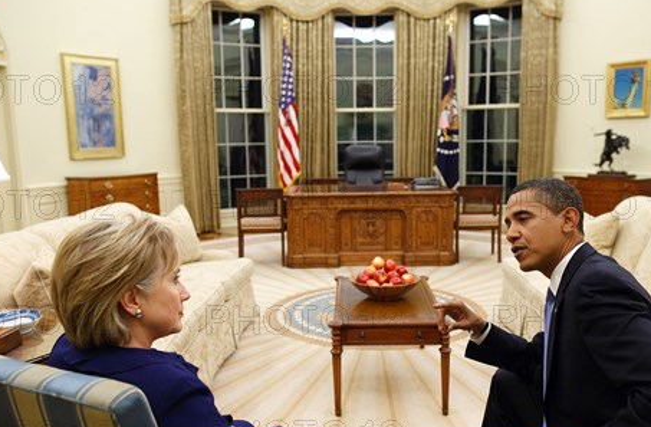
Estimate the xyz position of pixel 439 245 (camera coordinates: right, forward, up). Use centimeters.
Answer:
(131, 678, -36)

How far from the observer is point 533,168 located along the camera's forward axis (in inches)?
337

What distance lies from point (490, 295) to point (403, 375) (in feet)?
6.84

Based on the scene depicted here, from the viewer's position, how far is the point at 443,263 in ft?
22.2

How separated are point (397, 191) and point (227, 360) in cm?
338

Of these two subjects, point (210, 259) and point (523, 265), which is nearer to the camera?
point (523, 265)

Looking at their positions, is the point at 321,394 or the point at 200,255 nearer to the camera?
the point at 321,394

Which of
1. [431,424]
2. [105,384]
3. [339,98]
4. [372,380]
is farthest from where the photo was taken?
[339,98]

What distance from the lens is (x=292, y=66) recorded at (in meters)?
8.74

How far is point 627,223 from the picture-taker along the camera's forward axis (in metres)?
4.48

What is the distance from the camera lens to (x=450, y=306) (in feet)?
6.84

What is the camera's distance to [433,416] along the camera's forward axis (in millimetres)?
3184

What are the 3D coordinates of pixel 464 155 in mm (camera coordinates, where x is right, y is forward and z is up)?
(2226, 9468, 913)

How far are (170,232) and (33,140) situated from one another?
22.4 ft

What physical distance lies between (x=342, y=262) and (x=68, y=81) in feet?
13.5

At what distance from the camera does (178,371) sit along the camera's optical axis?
48.2 inches

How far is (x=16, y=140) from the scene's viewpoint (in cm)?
722

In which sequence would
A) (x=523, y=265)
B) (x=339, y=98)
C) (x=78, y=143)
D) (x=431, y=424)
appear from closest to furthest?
(x=523, y=265) < (x=431, y=424) < (x=78, y=143) < (x=339, y=98)

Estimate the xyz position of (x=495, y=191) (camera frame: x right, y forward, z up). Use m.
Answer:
(2.04, 7.10, 0.26)

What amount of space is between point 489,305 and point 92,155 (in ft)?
18.0

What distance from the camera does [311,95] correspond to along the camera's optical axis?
9052 millimetres

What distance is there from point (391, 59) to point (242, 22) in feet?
7.73

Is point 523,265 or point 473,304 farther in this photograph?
point 473,304
